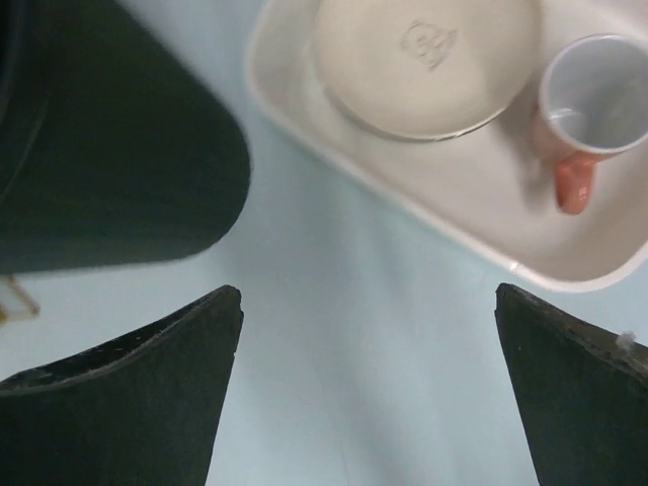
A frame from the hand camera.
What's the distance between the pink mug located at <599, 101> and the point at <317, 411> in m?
0.37 m.

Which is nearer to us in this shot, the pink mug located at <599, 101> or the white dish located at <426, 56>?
The pink mug.

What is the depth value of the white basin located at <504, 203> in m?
0.38 m.

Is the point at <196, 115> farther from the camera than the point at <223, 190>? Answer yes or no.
No.

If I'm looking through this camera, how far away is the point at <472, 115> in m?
0.38 m.

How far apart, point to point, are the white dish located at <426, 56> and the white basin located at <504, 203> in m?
0.16 m.

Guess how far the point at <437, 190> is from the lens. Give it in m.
0.40 m.

